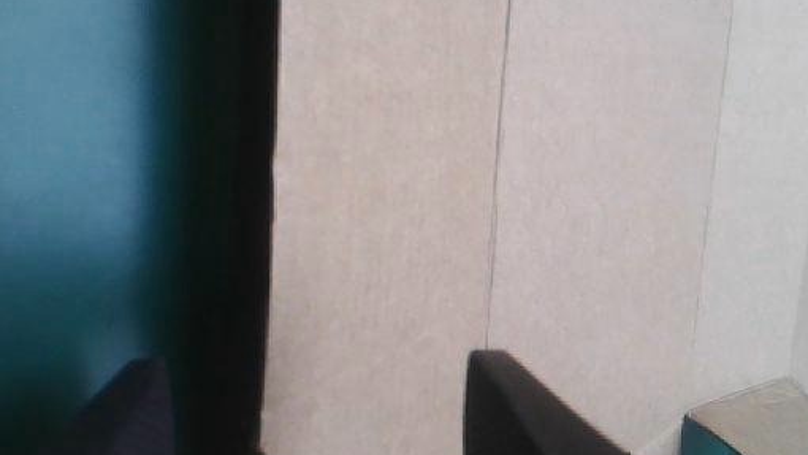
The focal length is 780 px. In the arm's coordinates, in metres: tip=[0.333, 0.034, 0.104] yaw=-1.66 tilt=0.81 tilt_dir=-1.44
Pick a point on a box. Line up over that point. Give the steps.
Box: pixel (444, 181)
Where the gripper would land: (187, 355)
Error right in the image: about 0.078 m
Error up in the image: about 0.021 m
Image right, in the arm's axes = (cos(yaw), sin(yaw)) = (cos(-1.66), sin(-1.66)) = (-0.089, -0.996)
Image up, in the arm's axes = (-sin(yaw), cos(yaw)) = (0.996, -0.089)
Move = error right * image right + error up * image up = 0.078 * (-0.089, -0.996) + 0.021 * (0.996, -0.089) = (0.014, -0.080) m
Goal = tip + move = (0.333, 0.034) + (0.014, -0.080) = (0.347, -0.046) m
Distance to move = sqrt(0.014^2 + (-0.080)^2) = 0.081 m
Lined up before the move (within 0.02 m)? 0.081 >= 0.02, so no
